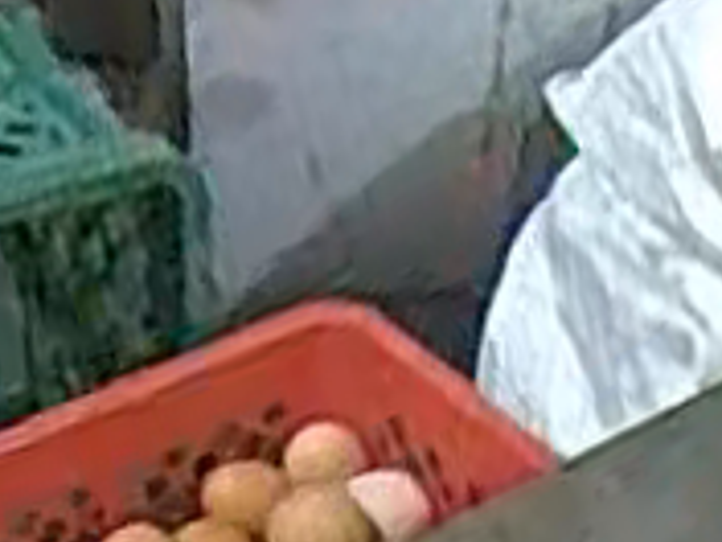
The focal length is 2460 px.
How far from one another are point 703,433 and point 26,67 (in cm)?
48.2

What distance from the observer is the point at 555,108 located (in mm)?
1305

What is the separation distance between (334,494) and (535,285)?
0.509ft

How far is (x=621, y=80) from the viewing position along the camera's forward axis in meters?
1.296

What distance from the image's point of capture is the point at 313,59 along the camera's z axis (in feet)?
4.255

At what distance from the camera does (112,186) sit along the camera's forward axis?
1257 mm

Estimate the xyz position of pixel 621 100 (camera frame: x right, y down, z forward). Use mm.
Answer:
(136, -89, 1282)

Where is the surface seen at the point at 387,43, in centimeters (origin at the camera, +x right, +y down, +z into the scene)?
(1.4, -12.0, 130.1)

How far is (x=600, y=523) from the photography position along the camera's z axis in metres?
0.867

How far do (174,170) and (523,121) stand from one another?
21.7 centimetres

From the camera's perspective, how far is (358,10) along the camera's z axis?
4.179 ft

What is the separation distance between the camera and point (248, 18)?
49.45 inches

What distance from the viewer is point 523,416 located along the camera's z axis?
4.278ft

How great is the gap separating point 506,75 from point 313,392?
0.211m

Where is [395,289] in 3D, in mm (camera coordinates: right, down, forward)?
(21, 11, 1469)

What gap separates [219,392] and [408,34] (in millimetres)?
216

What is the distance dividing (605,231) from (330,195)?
243mm

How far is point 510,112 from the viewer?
1.357 meters
